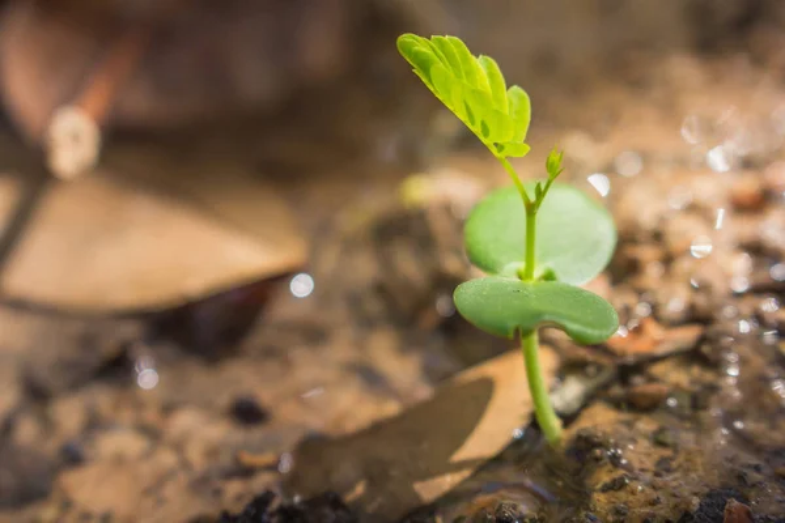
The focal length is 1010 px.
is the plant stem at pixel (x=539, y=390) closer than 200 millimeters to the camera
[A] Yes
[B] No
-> [A]
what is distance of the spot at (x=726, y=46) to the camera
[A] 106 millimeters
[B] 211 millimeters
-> [B]
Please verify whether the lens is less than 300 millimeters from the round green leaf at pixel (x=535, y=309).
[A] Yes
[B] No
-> [A]
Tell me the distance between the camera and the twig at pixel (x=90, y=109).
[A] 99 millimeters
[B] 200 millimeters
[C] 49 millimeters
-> [B]
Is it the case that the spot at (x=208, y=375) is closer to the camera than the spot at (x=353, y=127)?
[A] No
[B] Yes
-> [B]
